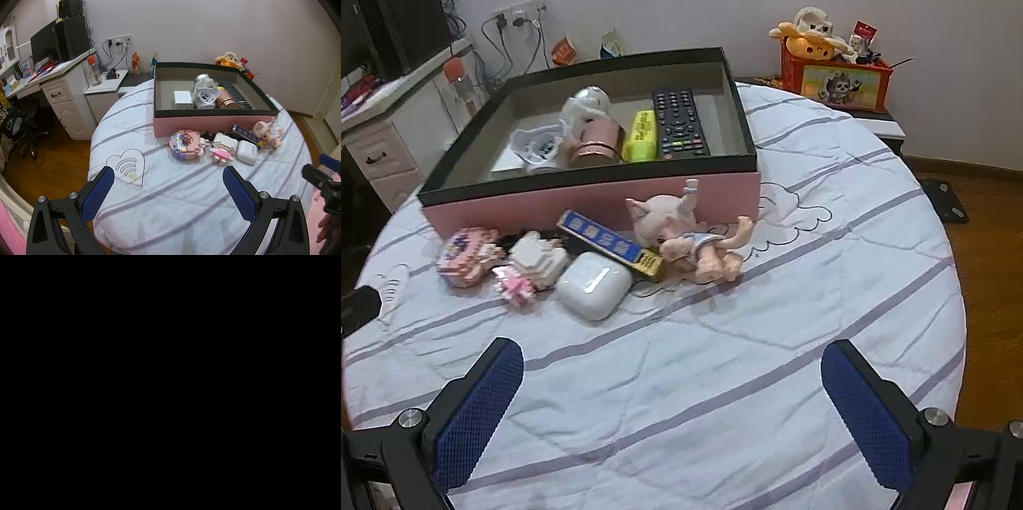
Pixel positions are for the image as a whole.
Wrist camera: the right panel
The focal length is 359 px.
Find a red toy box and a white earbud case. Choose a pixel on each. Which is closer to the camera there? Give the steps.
Red toy box: at (836, 77), depth ≈ 87.6 cm
White earbud case: at (593, 285), depth ≈ 21.8 cm
Compare the depths: 21.8 < 87.6
Answer: white earbud case
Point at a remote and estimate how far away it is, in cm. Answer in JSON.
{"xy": [680, 124], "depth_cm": 33.2}
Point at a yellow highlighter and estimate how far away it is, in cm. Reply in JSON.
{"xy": [642, 134], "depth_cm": 32.4}
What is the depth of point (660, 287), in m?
0.231
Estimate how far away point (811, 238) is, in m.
0.241
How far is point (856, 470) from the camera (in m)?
0.135
